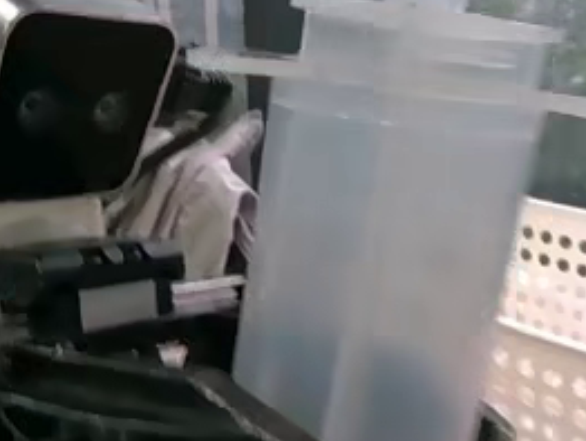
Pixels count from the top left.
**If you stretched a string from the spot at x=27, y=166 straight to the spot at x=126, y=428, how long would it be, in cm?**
Around 7.2 cm.

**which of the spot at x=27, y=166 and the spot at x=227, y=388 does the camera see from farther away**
The spot at x=27, y=166 is farther.

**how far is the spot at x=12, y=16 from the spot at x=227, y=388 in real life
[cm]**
About 8.0 cm apart.

